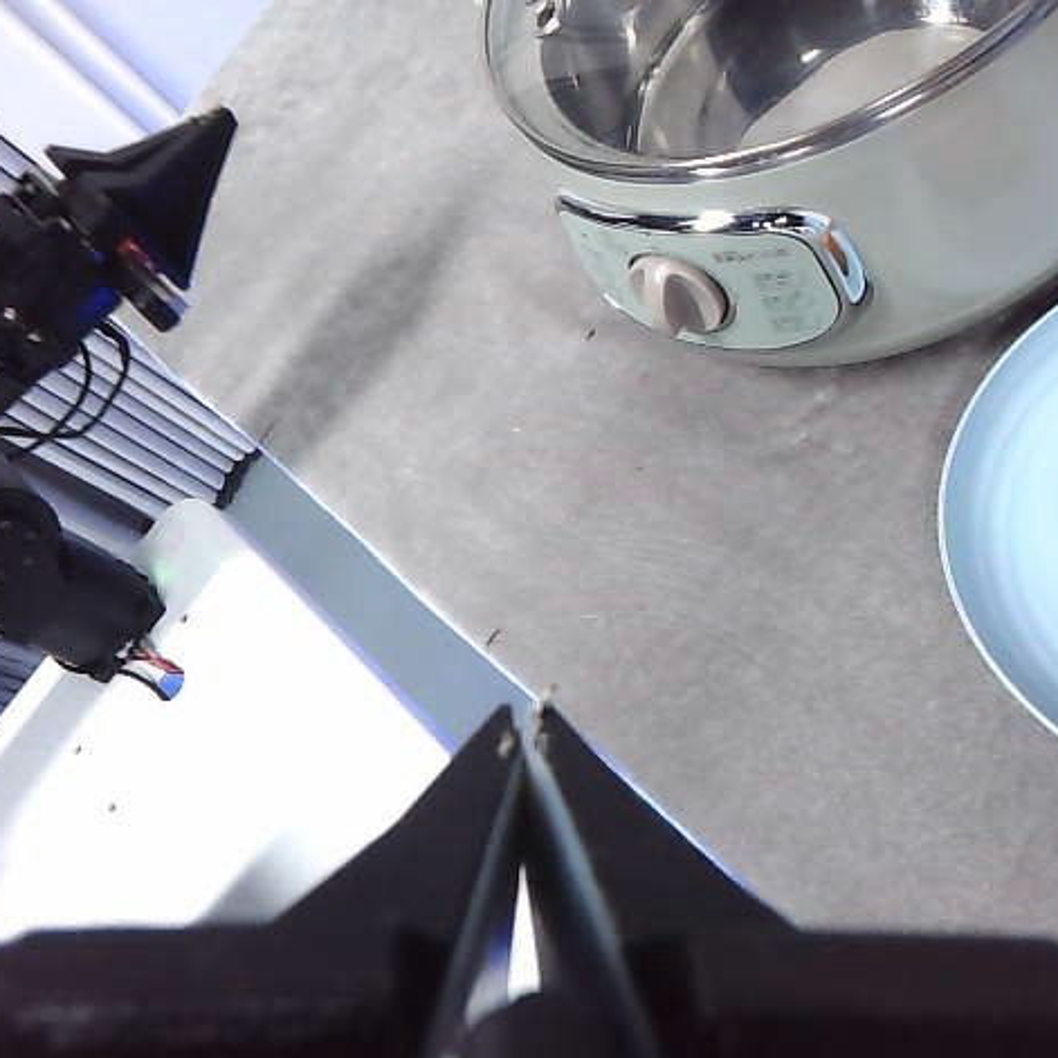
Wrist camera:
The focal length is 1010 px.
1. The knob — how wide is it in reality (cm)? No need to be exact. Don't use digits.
three centimetres
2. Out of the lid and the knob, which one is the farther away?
the lid
